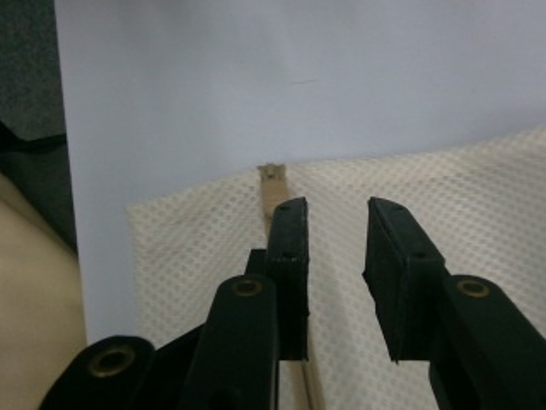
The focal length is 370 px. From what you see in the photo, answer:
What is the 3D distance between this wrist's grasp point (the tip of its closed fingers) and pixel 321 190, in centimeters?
6.5

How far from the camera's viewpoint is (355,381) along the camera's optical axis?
0.149m

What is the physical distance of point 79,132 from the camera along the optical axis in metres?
0.187

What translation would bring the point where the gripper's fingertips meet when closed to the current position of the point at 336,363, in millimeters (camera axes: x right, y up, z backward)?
(8, -59, -41)

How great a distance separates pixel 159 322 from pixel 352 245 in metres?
0.092

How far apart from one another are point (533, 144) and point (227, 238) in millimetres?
142

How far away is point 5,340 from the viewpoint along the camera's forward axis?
0.206 m

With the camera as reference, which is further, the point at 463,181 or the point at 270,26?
the point at 270,26

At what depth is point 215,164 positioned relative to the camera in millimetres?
179

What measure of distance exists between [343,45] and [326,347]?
14.9 cm

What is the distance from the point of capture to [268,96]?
0.187m

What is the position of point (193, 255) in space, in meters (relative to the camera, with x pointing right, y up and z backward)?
(-0.035, -0.022, -0.170)

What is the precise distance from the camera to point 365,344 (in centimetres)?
15.3

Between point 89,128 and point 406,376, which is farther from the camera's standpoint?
point 89,128

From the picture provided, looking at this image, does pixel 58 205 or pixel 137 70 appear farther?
pixel 58 205

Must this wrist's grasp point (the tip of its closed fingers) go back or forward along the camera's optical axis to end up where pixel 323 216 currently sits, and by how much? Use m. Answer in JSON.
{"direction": "forward", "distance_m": 0.061}

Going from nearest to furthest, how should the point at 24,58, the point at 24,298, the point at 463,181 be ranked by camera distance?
the point at 463,181 → the point at 24,298 → the point at 24,58

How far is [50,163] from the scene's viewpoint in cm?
28.6

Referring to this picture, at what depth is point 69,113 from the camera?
0.189m

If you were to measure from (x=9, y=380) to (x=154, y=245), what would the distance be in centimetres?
10.6

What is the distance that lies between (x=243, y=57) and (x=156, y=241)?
0.101m

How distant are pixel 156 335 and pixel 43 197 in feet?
0.476

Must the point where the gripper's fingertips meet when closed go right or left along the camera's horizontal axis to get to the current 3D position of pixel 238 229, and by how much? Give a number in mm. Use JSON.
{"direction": "left", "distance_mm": 35}

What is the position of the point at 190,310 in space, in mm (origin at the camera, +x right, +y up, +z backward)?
(-35, -46, -165)

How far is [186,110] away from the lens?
0.186 meters

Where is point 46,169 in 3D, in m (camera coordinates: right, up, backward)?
(-0.159, 0.025, -0.277)

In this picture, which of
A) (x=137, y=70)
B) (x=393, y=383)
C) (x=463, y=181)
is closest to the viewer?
(x=393, y=383)
